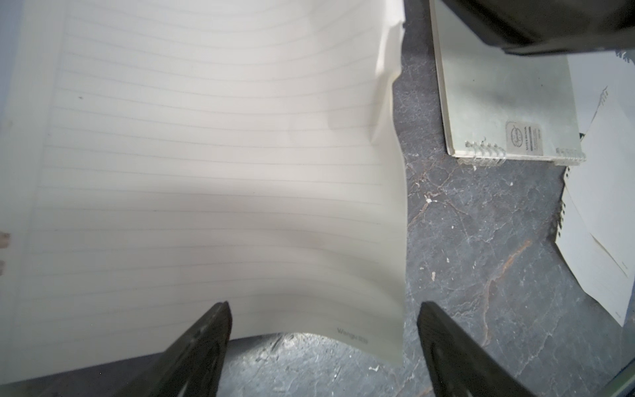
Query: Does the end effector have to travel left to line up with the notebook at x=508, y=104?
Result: no
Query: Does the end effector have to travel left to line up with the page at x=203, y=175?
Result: yes
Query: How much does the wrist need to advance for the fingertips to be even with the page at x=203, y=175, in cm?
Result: 4.8 centimetres along the approach axis.
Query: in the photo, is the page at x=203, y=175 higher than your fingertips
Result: Yes.
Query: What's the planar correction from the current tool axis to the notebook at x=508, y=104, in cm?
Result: Move the gripper 18.6 centimetres to the right and 6.3 centimetres up.
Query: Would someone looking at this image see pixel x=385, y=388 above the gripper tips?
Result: No.
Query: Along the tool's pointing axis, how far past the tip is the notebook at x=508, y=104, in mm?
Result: Estimated 170 millimetres.
